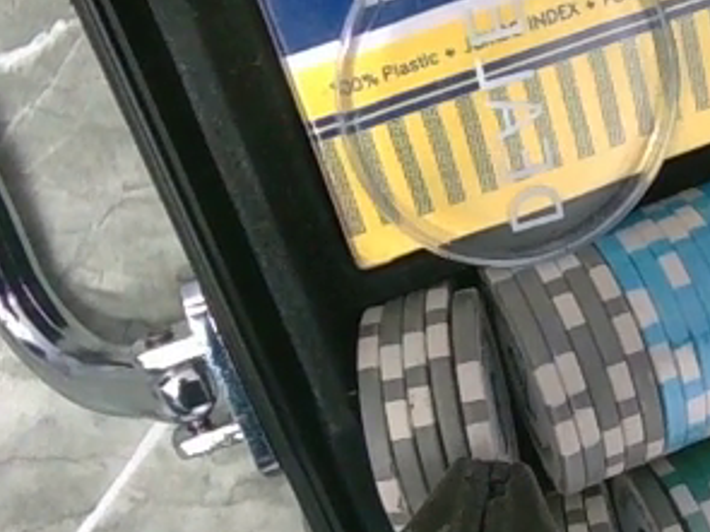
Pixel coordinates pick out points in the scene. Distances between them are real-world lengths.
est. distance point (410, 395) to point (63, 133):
0.07 meters
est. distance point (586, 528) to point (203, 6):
0.10 meters
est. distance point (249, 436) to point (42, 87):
0.06 meters
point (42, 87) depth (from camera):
0.17 meters
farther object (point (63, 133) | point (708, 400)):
point (63, 133)
